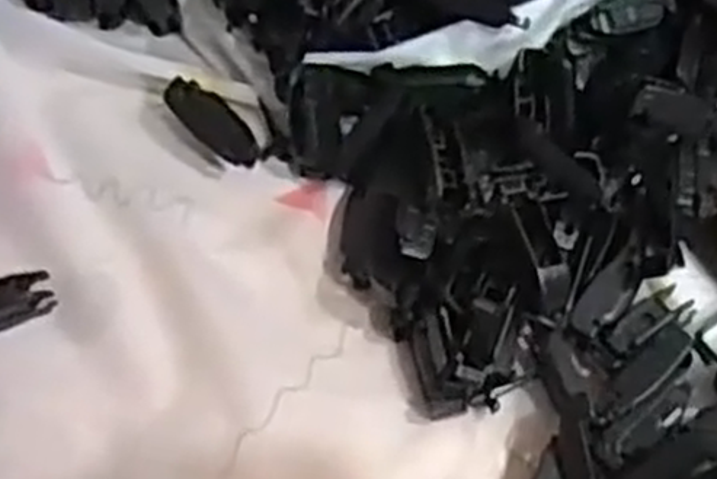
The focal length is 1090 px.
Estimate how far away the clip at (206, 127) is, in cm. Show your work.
Edges: (171, 80), (255, 164)
Real span: about 5.4 cm
Span in pixels = sqrt((255 - 171)^2 + (164 - 80)^2) = 119 px
Distance = focal length * real span / span in pixels = 1090 * 5.4 / 119 = 49.5 cm
